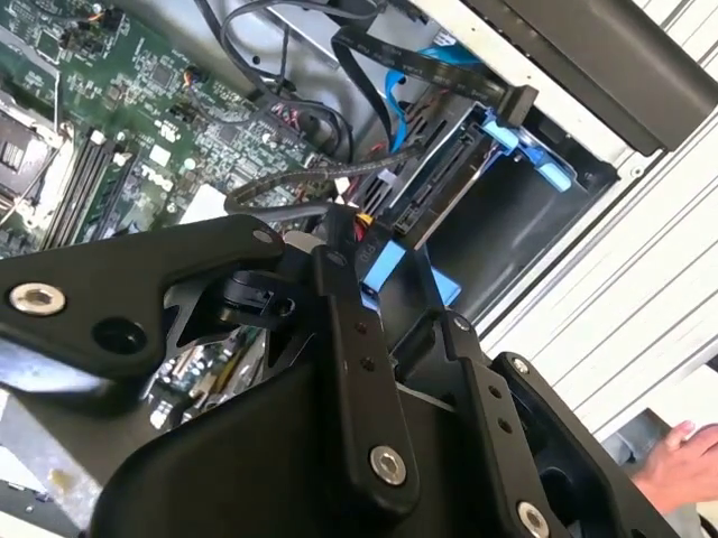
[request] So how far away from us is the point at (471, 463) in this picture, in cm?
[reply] 8.0 cm from the camera.
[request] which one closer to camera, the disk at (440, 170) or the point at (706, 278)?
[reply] The disk at (440, 170) is closest.
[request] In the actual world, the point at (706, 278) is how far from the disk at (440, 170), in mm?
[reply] Close to 317 mm.
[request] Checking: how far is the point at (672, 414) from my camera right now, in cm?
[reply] I'd estimate 57.9 cm.
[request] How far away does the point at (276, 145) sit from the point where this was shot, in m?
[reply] Its depth is about 0.328 m.
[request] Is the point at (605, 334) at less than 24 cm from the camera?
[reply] no
